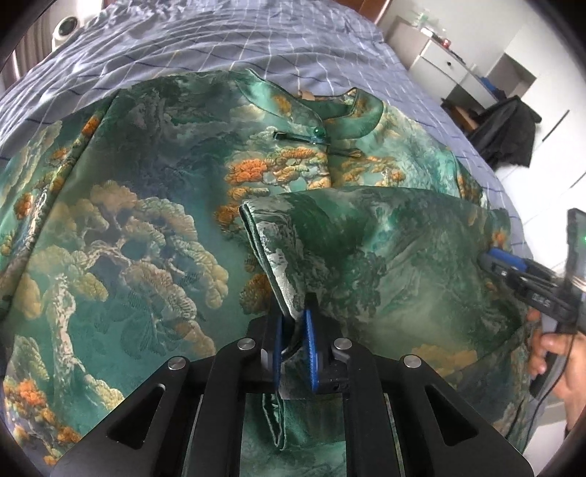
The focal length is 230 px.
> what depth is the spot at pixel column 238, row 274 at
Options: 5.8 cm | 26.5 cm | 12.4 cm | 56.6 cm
12.4 cm
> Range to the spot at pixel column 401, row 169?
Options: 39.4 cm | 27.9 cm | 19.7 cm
19.7 cm
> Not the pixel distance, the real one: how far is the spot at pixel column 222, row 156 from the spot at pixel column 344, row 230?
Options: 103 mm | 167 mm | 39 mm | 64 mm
103 mm
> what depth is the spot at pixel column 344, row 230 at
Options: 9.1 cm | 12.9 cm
12.9 cm
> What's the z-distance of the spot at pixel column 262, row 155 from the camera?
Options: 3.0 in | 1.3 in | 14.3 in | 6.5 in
6.5 in
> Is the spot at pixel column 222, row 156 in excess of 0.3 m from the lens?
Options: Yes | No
No
